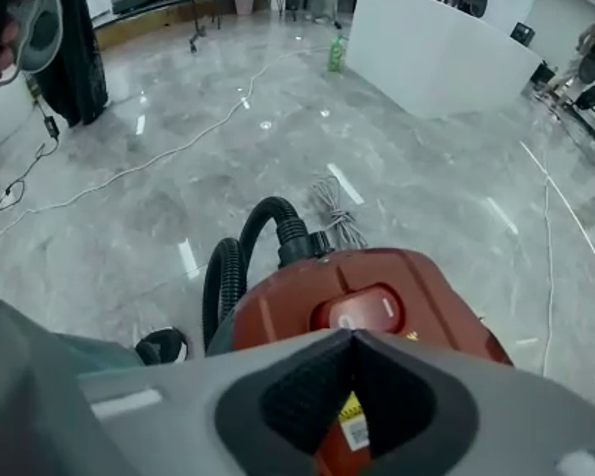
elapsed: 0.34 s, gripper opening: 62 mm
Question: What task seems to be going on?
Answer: Handling a vacuum cleaner, perhaps to clean the floor.

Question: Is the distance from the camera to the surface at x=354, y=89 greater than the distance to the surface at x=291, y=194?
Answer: yep

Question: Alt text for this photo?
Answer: A gripper's view of a red machine with a black hose on a shiny grey floor.

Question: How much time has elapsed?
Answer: 0.34 s

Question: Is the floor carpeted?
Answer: No, it's smooth and shiny.

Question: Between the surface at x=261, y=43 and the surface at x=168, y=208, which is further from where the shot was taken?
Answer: the surface at x=261, y=43

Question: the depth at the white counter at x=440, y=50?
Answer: approximately 602 millimetres

